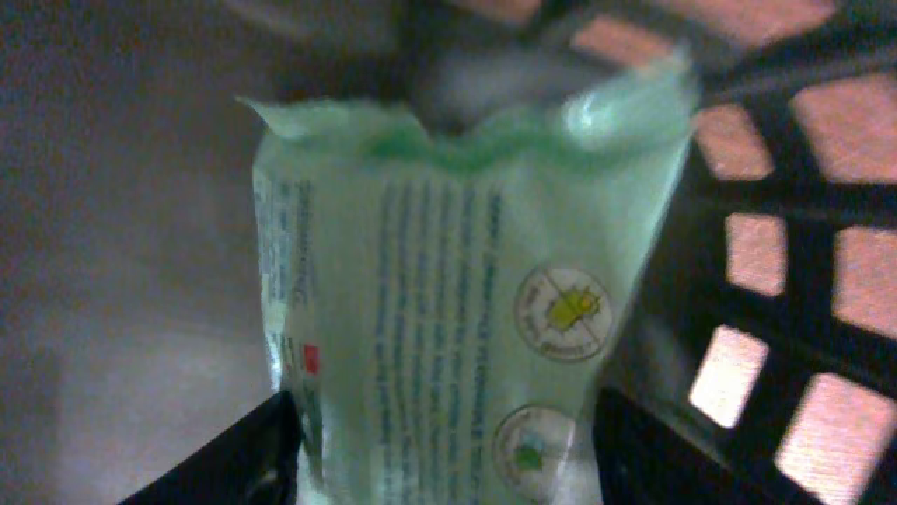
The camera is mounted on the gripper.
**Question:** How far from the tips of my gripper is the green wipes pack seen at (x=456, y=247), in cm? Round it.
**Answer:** About 4 centimetres

